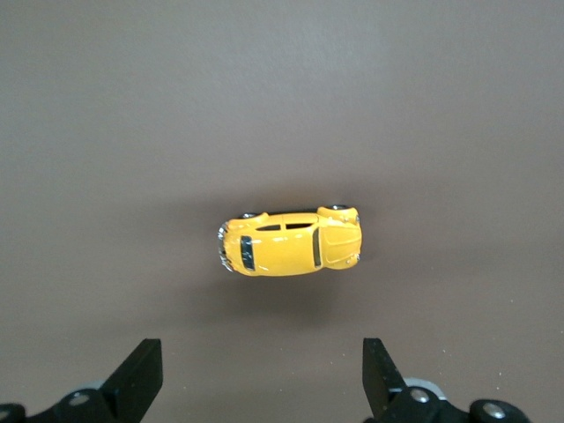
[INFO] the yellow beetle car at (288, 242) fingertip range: 8.7 cm
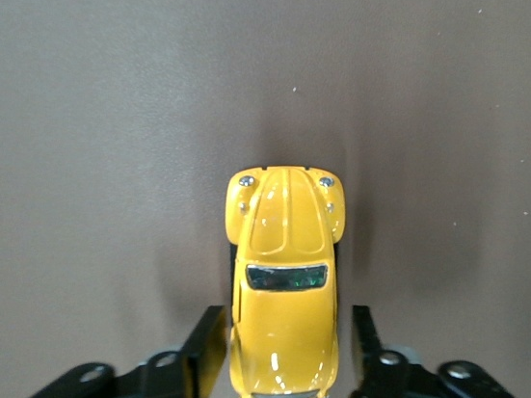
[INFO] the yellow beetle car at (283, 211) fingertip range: 6.3 cm
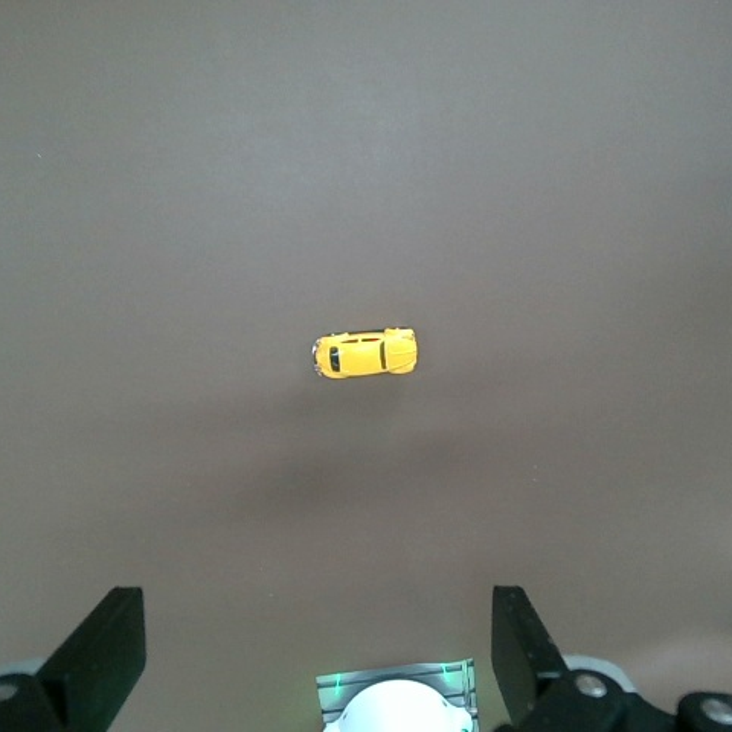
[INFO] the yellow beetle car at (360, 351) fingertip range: 44.5 cm
